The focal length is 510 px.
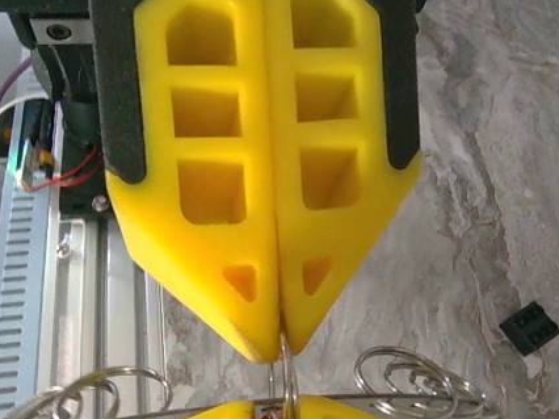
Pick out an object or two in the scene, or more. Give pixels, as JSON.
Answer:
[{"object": "keyring", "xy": [423, 390]}]

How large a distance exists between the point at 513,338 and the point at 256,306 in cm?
40.0

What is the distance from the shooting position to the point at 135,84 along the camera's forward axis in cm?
7.8

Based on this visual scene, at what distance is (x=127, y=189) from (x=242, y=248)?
0.020 meters

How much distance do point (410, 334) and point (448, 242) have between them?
10.2 centimetres

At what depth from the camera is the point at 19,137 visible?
47.5cm

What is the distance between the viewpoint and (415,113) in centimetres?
8.8

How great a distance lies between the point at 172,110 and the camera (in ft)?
0.273

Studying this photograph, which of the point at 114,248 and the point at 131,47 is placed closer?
the point at 131,47

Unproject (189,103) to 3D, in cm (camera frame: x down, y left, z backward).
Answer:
(-1.7, 1.4, -8.2)

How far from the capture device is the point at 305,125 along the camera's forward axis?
8.3 cm

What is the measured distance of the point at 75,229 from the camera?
42.9 centimetres

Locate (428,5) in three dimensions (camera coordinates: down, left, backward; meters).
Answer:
(-0.263, -0.192, -0.673)

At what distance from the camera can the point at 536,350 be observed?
40.3cm

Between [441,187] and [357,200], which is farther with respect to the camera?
[441,187]

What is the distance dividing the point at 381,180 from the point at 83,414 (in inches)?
13.35

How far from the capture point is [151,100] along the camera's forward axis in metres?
0.079

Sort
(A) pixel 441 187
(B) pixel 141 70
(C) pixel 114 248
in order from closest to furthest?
(B) pixel 141 70
(C) pixel 114 248
(A) pixel 441 187
